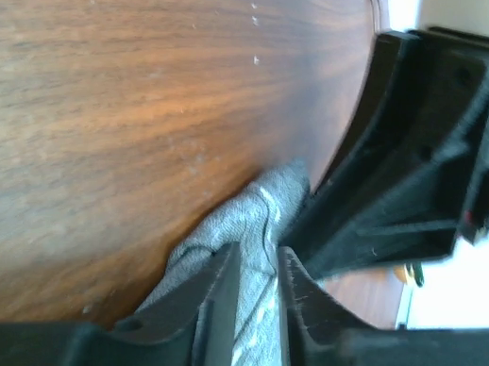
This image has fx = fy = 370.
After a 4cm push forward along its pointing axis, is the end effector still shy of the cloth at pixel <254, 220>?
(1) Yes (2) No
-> 2
